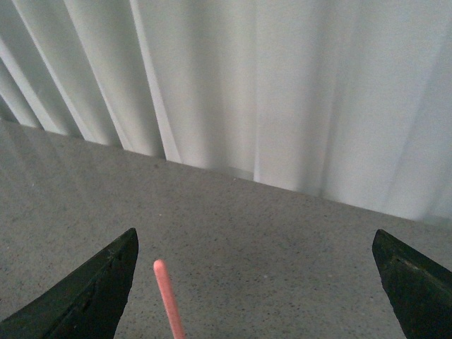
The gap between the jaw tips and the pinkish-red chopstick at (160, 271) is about 10.4 cm.
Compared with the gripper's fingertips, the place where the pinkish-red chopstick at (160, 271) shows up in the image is lower.
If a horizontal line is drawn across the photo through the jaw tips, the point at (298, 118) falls above it.
